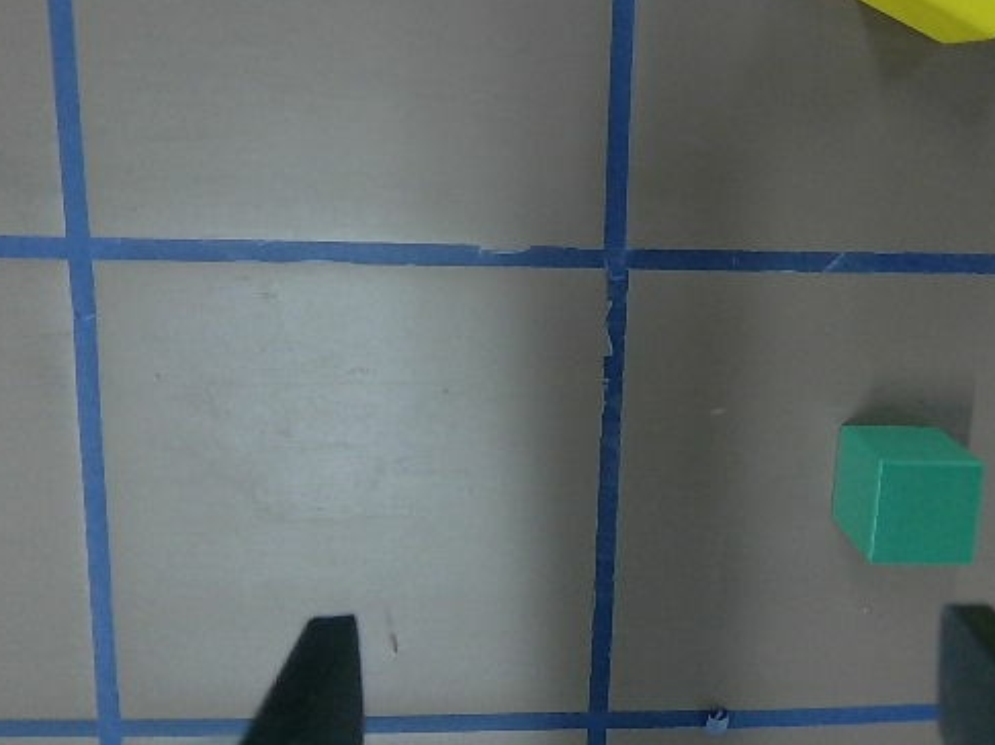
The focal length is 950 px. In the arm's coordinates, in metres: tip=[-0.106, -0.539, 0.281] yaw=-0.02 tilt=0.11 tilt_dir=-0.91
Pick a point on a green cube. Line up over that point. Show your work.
Green cube: at (905, 500)
Going straight down, the gripper lands at: (553, 297)
Error right in the picture ≈ 0.152 m
Error up in the picture ≈ -0.086 m
Picture right, in the arm's axes = (cos(yaw), sin(yaw)) = (cos(-0.02), sin(-0.02)) = (1.000, -0.020)
Picture up, in the arm's axes = (-sin(yaw), cos(yaw)) = (0.020, 1.000)
Move = error right * picture right + error up * picture up = 0.152 * (1.000, -0.020) + (-0.086) * (0.020, 1.000) = (0.150, -0.089) m
New position = tip + move = (-0.106, -0.539) + (0.150, -0.089) = (0.044, -0.628) m
Distance to move = sqrt(0.150^2 + (-0.089)^2) = 0.174 m
Lined up to begin with (within 0.02 m)? 0.174 >= 0.02, so no
